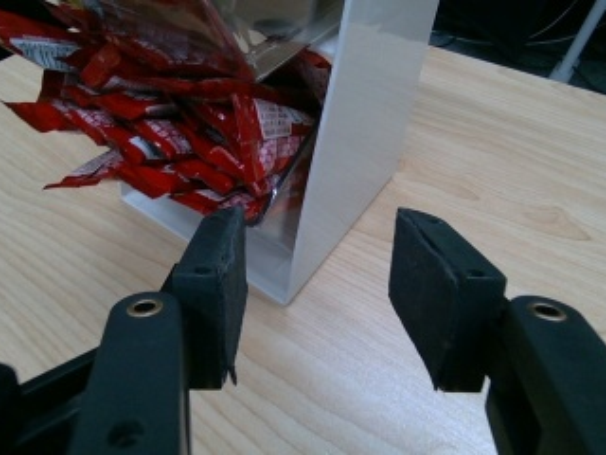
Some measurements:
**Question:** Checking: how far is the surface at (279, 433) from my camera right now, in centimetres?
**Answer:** 18.2 centimetres

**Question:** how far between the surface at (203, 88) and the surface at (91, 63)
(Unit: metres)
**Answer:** 0.046 metres

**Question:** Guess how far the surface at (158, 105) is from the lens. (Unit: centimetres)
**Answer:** 16.2 centimetres

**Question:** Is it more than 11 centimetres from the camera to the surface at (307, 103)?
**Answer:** yes

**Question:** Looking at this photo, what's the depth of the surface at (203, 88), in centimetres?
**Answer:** 13.9 centimetres

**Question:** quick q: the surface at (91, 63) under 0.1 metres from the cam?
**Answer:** no

